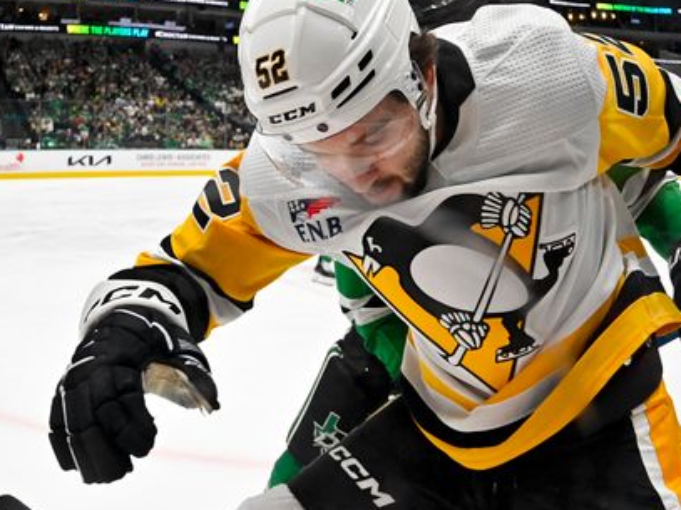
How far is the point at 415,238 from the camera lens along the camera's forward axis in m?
1.26

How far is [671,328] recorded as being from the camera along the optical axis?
4.92 ft

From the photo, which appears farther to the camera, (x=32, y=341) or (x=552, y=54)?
(x=32, y=341)

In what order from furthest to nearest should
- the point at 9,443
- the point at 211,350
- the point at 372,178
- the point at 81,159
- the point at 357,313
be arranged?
the point at 81,159
the point at 211,350
the point at 9,443
the point at 357,313
the point at 372,178

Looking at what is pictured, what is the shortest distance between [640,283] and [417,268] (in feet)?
1.09

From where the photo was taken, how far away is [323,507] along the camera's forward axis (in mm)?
1395

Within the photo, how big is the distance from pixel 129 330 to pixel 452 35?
54 cm

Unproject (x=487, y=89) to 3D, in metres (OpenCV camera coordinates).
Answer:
(0.17, -0.19, 1.22)

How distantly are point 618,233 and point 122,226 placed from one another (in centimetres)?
781

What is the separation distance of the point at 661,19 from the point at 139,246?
6.58 meters

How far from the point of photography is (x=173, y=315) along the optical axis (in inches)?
53.6

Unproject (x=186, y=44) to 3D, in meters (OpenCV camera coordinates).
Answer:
(-1.93, -2.65, 13.68)

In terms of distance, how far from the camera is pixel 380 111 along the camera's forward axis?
115cm

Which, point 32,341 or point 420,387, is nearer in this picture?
point 420,387

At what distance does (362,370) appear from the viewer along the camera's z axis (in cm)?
217

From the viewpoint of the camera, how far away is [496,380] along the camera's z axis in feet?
4.36

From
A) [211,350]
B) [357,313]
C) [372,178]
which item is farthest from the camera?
[211,350]

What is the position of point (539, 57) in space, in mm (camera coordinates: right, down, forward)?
(237, -234, 1254)

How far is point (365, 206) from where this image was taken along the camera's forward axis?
127 cm

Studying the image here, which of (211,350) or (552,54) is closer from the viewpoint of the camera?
(552,54)

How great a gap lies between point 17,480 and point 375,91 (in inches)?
82.0

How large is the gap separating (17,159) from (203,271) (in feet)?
44.9

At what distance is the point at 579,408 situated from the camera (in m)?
1.31
